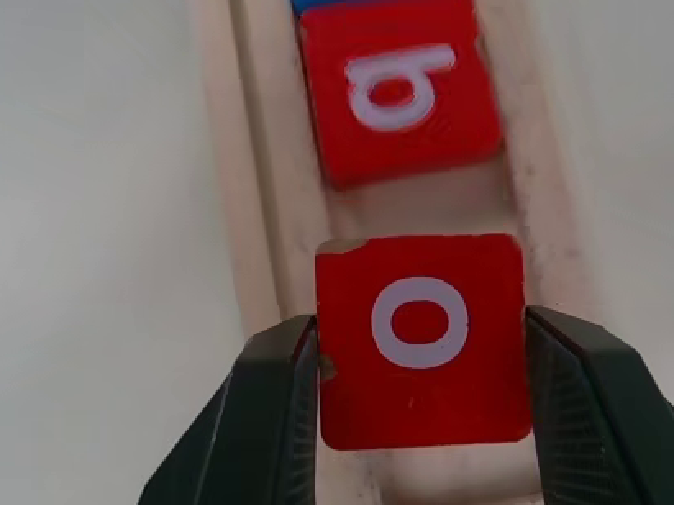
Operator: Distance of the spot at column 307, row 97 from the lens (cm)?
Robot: 12.4 cm
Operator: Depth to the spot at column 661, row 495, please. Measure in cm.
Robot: 5.6 cm
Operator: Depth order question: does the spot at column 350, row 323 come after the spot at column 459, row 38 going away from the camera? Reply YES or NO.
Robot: NO
